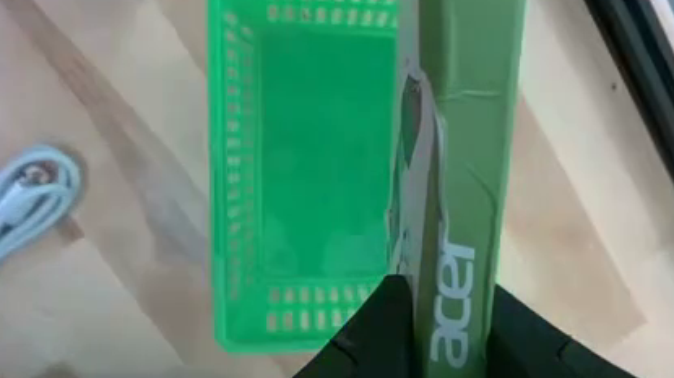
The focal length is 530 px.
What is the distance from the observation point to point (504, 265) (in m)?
0.276

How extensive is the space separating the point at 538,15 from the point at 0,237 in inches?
10.81

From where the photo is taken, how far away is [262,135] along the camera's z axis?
26.0cm

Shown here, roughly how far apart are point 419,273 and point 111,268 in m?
0.222

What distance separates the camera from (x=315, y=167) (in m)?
0.263

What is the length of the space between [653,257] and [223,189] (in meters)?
0.235

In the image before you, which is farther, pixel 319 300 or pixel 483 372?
pixel 319 300

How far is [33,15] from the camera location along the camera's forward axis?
0.253 m

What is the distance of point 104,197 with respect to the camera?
0.260 m

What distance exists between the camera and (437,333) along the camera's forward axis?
75mm

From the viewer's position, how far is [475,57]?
0.067 metres

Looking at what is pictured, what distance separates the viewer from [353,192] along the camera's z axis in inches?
10.43

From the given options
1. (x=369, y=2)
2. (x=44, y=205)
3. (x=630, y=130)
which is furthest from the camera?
(x=630, y=130)

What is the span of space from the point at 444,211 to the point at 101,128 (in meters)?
0.225

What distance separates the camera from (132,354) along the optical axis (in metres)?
0.267

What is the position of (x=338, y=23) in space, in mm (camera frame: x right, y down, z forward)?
(1, -76, 248)

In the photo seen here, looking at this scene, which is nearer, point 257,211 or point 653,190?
point 257,211

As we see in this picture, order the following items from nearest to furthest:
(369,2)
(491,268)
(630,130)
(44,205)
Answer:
(491,268) < (369,2) < (44,205) < (630,130)

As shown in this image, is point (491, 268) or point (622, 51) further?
point (622, 51)

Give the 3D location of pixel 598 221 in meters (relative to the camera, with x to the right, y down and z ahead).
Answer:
(0.143, 0.018, 0.276)

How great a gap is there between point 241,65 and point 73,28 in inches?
3.29

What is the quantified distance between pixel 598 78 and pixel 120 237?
0.253 meters

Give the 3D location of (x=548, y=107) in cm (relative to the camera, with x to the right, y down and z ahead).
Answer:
(11.0, -4.3, 26.9)
